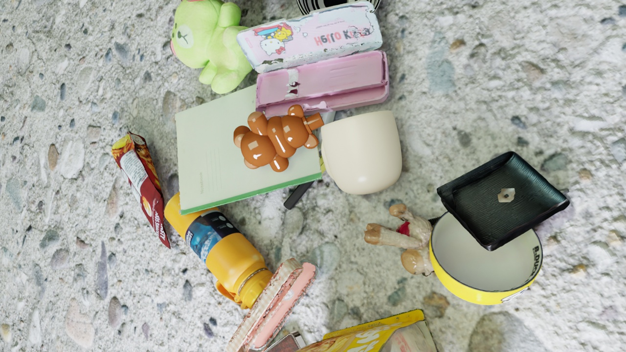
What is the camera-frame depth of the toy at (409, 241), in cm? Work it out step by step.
Edges: (367, 224), (433, 271)
True size across the line of sight ≈ 10.3 cm
Size in the image = √((433 − 367)² + (271 − 224)²) = 81 px
Focal length ≈ 450 px
Distance = focal length × true size / size in the image = 450 × 10.3 / 81 = 57.2 cm
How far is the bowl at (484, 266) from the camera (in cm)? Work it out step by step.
Edges: (429, 258), (542, 258)
True size across the line of sight ≈ 12.9 cm
Size in the image = 542 − 429 = 113 px
Distance = focal length × true size / size in the image = 450 × 12.9 / 113 = 51.4 cm
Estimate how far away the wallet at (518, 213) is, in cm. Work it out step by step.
Edges: (461, 224), (542, 175)
True size across the line of sight ≈ 10.7 cm
Size in the image = √((542 − 461)² + (224 − 175)²) = 95 px
Distance = focal length × true size / size in the image = 450 × 10.7 / 95 = 50.7 cm
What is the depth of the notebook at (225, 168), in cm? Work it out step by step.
Edges: (179, 187), (318, 150)
True size across the line of sight ≈ 22.5 cm
Size in the image = √((318 − 179)² + (187 − 150)²) = 144 px
Distance = focal length × true size / size in the image = 450 × 22.5 / 144 = 70.3 cm
